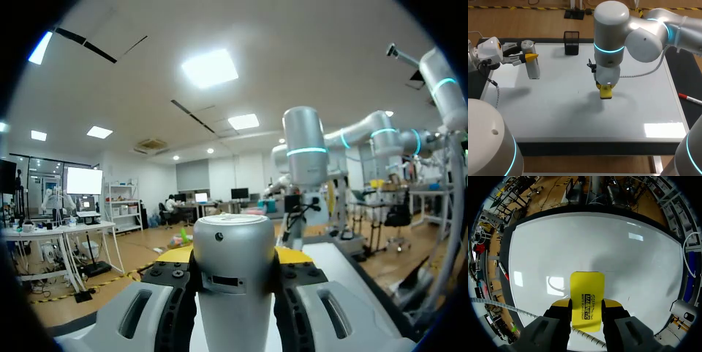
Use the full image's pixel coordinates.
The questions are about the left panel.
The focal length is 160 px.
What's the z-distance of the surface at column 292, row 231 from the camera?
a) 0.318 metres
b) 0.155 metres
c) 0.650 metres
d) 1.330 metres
a)
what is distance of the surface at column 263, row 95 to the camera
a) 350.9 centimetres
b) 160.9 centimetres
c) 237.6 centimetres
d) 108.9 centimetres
c)
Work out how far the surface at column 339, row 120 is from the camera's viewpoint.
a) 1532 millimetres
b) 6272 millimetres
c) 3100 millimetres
c)
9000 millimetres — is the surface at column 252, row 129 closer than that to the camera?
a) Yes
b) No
a)
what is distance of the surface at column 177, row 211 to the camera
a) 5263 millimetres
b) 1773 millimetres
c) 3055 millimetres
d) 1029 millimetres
a)
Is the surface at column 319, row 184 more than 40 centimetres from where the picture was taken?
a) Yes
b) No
b)
